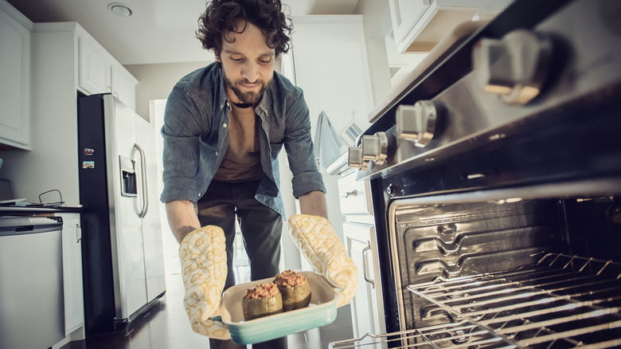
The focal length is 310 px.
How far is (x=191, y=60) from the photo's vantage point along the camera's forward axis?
4.14 metres

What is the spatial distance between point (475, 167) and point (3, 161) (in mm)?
3362

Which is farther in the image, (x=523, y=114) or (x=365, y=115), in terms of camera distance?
(x=365, y=115)

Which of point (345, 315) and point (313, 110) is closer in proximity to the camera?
point (345, 315)

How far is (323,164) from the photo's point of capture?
2.46 meters

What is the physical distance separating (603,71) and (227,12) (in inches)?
42.1

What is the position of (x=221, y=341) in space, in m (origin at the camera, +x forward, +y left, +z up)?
(1.07, 0.31, -0.58)

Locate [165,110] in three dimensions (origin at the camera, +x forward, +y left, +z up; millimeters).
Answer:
(1090, 515, 228)

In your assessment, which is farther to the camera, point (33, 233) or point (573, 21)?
point (33, 233)

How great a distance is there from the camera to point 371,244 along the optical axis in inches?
36.8

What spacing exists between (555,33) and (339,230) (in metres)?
2.22

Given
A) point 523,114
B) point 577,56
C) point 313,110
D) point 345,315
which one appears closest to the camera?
point 577,56

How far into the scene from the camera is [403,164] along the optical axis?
1.75 feet

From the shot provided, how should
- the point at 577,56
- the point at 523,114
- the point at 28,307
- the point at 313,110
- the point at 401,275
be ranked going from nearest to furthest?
the point at 577,56 → the point at 523,114 → the point at 401,275 → the point at 28,307 → the point at 313,110

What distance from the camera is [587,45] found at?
23 cm

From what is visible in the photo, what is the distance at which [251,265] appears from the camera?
1224mm

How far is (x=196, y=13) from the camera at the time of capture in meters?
3.16

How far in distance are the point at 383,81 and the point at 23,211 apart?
109 inches

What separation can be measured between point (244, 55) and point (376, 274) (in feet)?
2.59

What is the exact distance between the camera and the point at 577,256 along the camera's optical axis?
0.70 metres

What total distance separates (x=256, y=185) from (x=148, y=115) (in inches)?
134

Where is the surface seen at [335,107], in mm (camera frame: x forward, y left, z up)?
(2688, -220, 591)

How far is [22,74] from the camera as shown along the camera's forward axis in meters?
2.46
